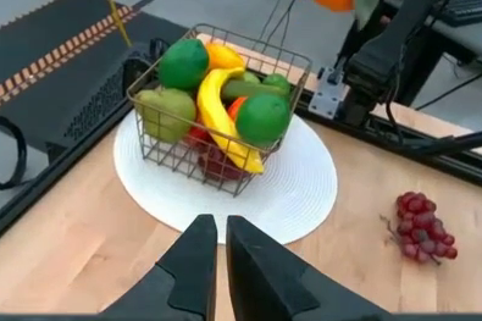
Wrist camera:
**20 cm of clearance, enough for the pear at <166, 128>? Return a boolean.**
True

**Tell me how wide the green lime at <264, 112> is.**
6.2 cm

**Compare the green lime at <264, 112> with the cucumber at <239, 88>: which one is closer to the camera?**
The green lime

